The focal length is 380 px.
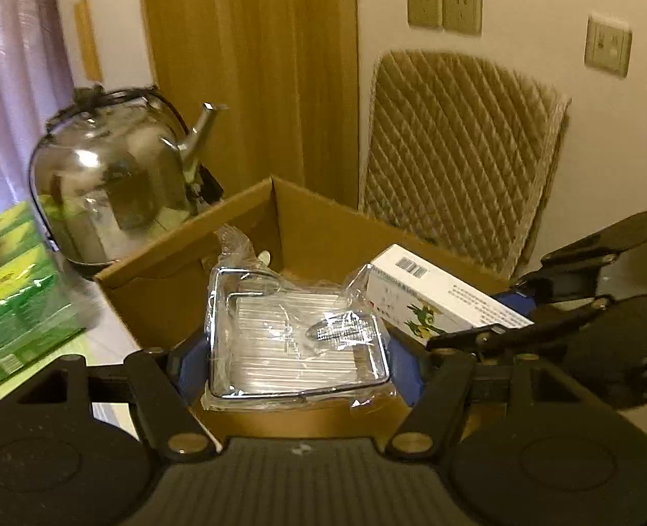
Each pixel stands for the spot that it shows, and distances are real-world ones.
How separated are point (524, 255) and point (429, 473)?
81.0cm

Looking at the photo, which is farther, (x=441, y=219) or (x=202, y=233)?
(x=441, y=219)

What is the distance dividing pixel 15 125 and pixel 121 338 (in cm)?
111.2

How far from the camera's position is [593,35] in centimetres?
45.3

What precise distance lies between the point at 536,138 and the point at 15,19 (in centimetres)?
148.9

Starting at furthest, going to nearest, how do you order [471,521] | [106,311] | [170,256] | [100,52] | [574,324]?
[100,52]
[106,311]
[170,256]
[574,324]
[471,521]

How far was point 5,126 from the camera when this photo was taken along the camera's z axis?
35.42 inches

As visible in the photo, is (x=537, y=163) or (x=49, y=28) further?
(x=49, y=28)

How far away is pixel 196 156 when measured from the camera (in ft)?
1.59

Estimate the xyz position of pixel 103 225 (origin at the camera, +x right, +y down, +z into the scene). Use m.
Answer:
(-0.284, -0.046, 0.436)

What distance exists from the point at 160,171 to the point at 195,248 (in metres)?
0.17

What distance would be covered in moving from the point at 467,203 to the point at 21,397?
0.79m

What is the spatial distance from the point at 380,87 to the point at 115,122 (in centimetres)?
56.9

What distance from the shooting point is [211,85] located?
0.60 metres

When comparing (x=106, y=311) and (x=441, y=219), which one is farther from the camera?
(x=441, y=219)

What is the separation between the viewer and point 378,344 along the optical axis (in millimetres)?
147

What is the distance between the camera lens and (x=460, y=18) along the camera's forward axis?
621 mm

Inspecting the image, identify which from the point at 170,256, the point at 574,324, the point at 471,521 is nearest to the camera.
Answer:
the point at 471,521

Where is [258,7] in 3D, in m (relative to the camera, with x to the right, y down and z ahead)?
(-0.116, -0.469, 0.588)

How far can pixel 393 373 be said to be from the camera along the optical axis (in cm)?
13.6

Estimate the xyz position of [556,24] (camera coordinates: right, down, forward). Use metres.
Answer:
(0.429, -0.419, 0.496)

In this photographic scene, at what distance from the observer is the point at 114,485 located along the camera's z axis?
0.05 m

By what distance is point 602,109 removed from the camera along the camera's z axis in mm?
520
